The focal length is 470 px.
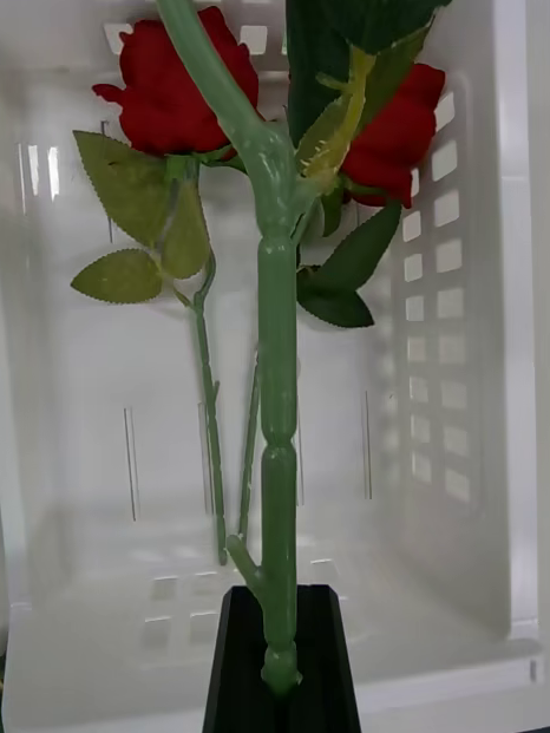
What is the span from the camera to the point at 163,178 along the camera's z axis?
24.6 centimetres

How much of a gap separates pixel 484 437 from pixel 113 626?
225 millimetres

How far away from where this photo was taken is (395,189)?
0.251m

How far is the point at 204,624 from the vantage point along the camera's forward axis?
0.838ft

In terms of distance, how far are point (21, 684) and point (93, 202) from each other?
10.31 inches

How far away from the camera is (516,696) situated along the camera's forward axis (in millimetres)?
352

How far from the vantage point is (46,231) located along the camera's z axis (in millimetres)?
283

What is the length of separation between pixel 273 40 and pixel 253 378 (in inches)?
7.85

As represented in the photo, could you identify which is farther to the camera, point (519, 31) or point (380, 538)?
point (380, 538)

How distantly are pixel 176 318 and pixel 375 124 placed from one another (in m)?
0.158

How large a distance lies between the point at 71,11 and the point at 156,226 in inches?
4.50

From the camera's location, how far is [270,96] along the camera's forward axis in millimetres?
290

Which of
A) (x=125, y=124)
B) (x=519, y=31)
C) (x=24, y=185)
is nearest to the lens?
(x=519, y=31)

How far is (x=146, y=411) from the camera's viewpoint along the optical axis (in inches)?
11.62

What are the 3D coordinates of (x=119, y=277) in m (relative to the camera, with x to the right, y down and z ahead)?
(-0.094, -0.054, 0.279)

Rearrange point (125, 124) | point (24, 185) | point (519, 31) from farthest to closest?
point (24, 185)
point (125, 124)
point (519, 31)

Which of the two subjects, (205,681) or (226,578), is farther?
(226,578)

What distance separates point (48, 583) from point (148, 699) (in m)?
0.107

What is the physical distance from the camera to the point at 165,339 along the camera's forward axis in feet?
0.966

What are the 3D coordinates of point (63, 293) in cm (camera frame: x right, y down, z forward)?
(-13.2, -4.6, 28.6)

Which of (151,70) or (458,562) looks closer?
(151,70)

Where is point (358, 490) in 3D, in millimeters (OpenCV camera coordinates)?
(56, 84, 315)

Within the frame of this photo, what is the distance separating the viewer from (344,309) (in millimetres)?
297
